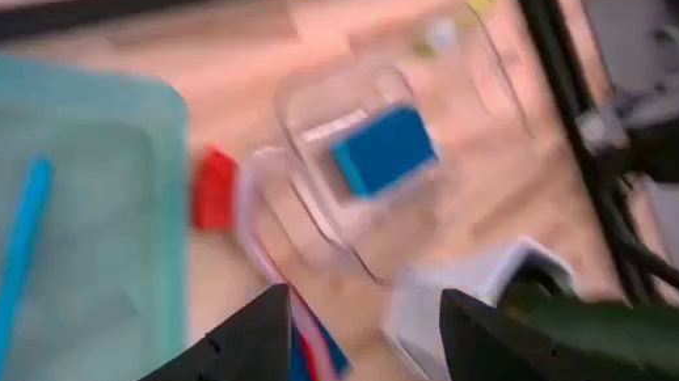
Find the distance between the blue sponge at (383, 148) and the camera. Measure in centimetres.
Its depth is about 47.1 centimetres.
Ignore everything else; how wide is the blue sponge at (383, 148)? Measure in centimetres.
roughly 7.2 centimetres
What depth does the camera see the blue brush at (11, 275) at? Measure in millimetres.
Around 282 millimetres.
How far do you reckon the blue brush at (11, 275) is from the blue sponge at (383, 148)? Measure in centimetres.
Around 35.3 centimetres.
